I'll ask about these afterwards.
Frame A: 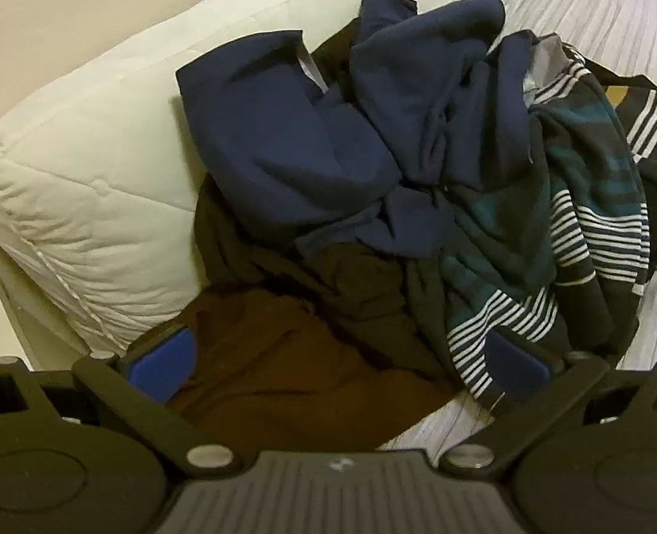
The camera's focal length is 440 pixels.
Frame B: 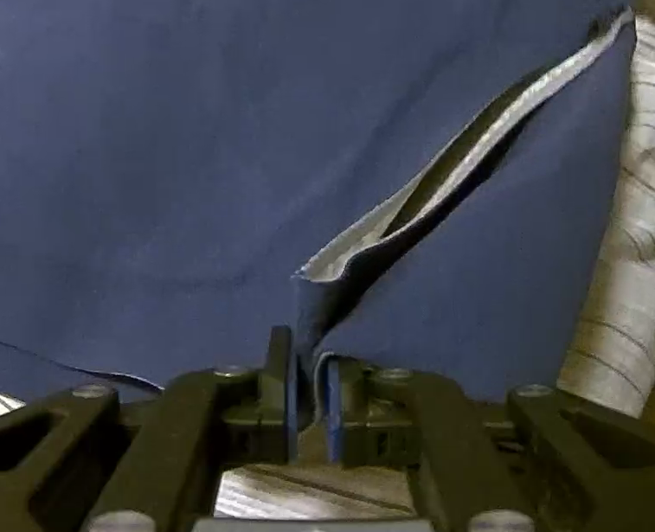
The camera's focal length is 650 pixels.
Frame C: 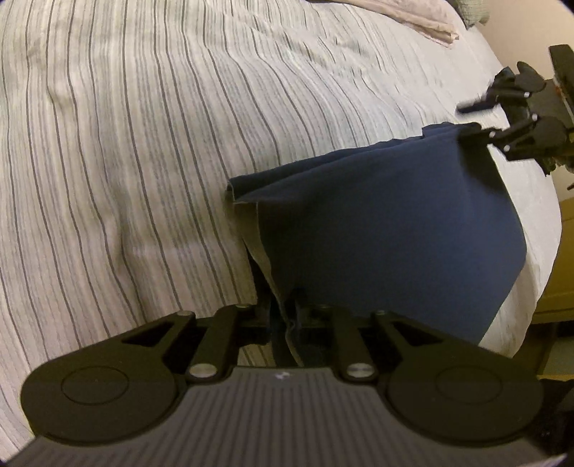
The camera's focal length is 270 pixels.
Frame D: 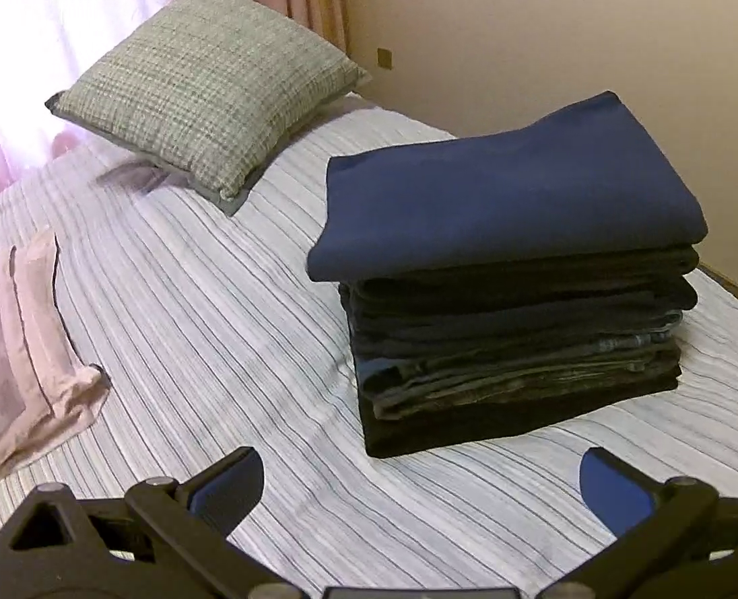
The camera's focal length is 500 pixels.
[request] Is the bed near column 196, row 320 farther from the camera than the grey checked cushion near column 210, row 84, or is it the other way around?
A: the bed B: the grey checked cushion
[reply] B
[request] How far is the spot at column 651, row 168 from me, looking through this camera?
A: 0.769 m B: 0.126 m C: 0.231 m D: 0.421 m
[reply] D
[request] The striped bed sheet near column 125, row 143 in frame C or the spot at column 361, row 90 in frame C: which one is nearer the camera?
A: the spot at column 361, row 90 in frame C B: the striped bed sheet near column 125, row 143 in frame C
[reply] B
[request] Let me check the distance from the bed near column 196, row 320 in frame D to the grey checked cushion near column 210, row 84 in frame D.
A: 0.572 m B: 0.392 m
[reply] B
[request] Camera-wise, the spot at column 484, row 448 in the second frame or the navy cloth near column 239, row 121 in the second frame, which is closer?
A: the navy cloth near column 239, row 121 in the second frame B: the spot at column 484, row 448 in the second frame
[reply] B
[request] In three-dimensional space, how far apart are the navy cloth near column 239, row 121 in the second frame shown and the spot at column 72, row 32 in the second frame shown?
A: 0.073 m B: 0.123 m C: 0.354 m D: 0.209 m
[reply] B
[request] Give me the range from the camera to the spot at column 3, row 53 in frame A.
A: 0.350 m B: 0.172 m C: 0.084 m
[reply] A
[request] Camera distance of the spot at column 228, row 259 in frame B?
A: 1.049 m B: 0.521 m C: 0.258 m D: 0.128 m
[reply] C
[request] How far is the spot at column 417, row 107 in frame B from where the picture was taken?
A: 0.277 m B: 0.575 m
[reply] A
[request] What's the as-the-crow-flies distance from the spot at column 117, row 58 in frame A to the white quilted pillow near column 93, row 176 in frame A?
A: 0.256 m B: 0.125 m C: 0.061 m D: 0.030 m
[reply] B
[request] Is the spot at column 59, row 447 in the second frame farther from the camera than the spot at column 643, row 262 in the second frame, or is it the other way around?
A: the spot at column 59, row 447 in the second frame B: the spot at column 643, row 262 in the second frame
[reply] B
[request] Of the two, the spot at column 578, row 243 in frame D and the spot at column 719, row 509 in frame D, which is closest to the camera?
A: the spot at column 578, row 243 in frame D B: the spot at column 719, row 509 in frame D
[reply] B
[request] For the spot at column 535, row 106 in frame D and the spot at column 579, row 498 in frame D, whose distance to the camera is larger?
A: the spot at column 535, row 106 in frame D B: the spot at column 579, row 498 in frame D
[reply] A
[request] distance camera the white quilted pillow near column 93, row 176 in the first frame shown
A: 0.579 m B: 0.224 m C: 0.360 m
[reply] C
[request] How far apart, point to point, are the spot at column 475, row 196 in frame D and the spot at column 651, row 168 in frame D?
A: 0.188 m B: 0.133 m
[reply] A
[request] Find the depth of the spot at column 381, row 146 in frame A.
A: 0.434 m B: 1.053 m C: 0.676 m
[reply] A
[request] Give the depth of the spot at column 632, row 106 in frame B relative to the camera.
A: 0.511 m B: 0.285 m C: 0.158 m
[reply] B
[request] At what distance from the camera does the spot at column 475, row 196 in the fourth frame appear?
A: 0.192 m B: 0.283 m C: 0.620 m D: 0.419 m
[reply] D
